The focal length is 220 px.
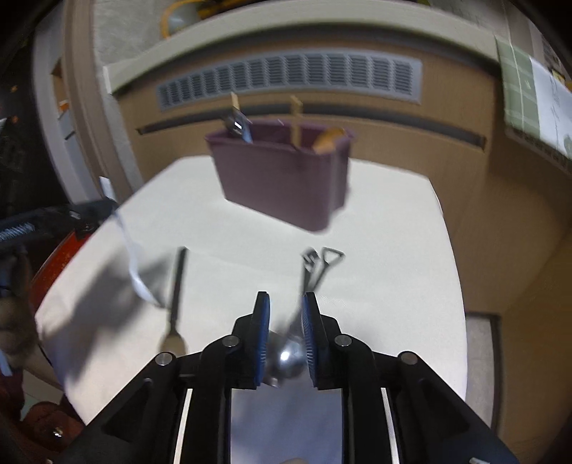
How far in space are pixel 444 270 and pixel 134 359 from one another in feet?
1.13

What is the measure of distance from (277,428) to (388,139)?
0.44m

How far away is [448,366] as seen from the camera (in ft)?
0.42

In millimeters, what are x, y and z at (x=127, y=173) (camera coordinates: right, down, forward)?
(-525, -229, 572)

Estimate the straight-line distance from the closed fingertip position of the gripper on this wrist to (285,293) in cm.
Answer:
7.9

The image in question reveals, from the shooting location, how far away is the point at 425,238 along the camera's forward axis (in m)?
0.24

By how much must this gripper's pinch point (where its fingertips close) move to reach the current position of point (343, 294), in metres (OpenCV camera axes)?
(0.055, 0.013, 0.071)

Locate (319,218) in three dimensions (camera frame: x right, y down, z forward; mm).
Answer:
(40, -27, 248)

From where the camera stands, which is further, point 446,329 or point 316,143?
point 316,143

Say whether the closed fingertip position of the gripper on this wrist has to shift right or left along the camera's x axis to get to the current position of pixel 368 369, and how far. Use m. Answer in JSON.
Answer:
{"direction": "right", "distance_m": 0.027}

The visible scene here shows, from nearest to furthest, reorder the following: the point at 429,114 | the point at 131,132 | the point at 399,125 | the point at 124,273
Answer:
the point at 124,273
the point at 429,114
the point at 399,125
the point at 131,132

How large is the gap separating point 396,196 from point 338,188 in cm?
12.4

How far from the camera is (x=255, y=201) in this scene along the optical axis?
0.955ft

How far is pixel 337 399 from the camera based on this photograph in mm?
131

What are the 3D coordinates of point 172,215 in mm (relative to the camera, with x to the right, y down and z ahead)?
(-184, -45, 327)

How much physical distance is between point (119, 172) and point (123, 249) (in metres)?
0.45

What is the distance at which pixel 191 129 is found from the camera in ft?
1.50

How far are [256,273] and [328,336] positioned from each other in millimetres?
152

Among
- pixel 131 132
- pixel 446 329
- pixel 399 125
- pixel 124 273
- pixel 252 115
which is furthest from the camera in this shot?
pixel 131 132

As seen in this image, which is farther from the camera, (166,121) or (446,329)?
(166,121)

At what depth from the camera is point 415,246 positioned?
233mm

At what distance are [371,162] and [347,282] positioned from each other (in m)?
0.28

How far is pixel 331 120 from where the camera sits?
14.03 inches

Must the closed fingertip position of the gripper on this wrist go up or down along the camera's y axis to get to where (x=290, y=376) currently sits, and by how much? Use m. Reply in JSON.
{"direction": "down", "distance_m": 0.068}

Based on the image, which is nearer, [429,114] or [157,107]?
[429,114]

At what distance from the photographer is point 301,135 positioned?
0.27 m

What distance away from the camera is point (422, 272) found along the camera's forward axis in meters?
0.20
